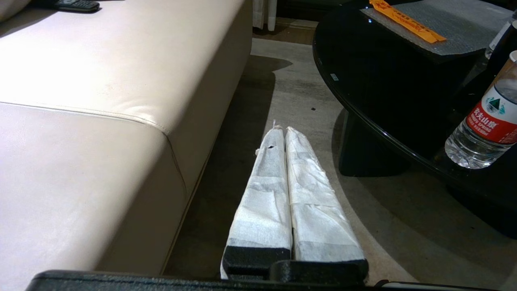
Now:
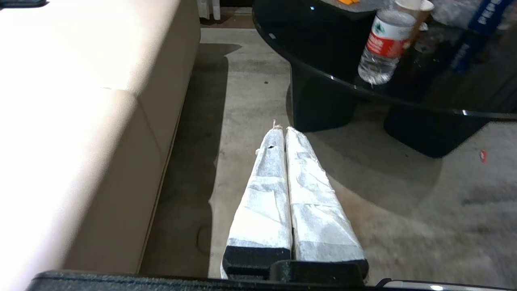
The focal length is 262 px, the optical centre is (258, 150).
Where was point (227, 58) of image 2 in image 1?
[274, 75]
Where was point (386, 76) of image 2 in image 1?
[487, 163]
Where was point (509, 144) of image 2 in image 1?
out of view
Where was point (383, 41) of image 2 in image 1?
[498, 122]
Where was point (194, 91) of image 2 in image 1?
[234, 108]
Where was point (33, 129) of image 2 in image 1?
[43, 169]
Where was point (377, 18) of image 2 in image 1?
[493, 89]
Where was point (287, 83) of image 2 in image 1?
[336, 113]
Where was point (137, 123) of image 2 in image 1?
[161, 168]
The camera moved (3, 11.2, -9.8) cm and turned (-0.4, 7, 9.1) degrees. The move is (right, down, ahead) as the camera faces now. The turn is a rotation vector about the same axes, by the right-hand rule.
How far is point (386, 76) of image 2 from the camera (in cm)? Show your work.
In image 1: (487, 163)
Lens distortion: small
Corrected for the turn = (487, 163) rotated by (0.4, -7, -9.1) degrees = (435, 129)
Parallax in y = 129 - 76 = 53 px
Pixels from centre = 129 - 150 = -21 px
Depth = (focal length × move down - pixels from centre × move ahead) / parallax = (262 × 11.2 - (-21) × (-9.8)) / 53 = (2934.4 - 205.8) / 53 = 2728.6 / 53 = 51.5 cm
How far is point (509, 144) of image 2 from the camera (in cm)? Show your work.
In image 1: out of view, so can't triangulate
Depth ≈ 102.2 cm
